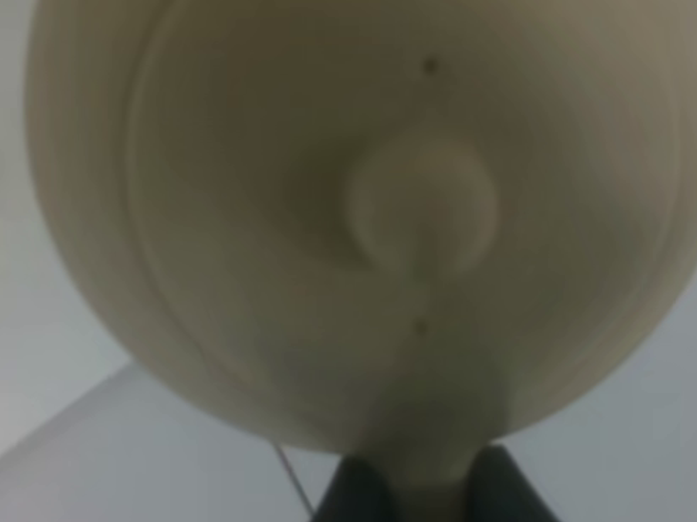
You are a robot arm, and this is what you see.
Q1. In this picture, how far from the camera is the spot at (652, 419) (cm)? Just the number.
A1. 42.8

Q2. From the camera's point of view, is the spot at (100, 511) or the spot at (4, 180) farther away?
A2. spot at (100, 511)

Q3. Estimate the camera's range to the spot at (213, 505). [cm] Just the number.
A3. 46.3

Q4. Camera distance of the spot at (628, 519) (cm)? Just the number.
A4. 43.2

